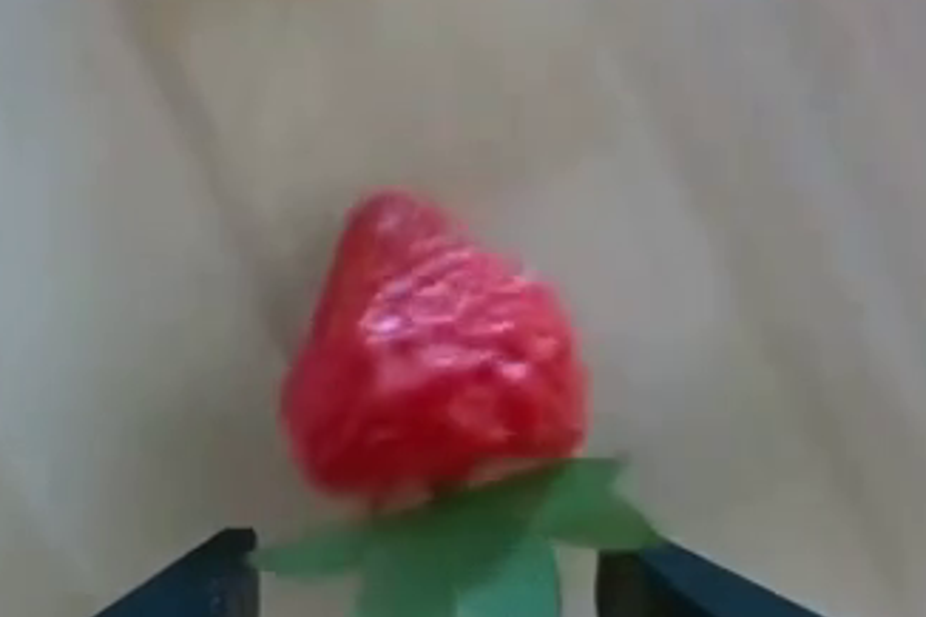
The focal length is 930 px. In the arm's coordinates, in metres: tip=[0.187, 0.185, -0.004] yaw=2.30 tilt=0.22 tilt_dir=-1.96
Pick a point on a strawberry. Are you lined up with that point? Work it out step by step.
Strawberry: pixel (433, 388)
Spot straight below the gripper: (449, 566)
Error right in the picture ≈ -0.002 m
Error up in the picture ≈ 0.023 m
Picture right, in the arm's axes = (cos(yaw), sin(yaw)) = (cos(2.30), sin(2.30)) = (-0.666, 0.746)
Picture up, in the arm's axes = (-sin(yaw), cos(yaw)) = (-0.746, -0.666)
Move = error right × picture right + error up × picture up = -0.002 × (-0.666, 0.746) + 0.023 × (-0.746, -0.666) = (-0.016, -0.017) m
Target = tip + move = (0.187, 0.185) + (-0.016, -0.017) = (0.171, 0.168) m
Length of the move = √((-0.016)² + (-0.017)²) = 0.023 m
Lined up (within 0.02 m)? 0.023 ≥ 0.02, so no
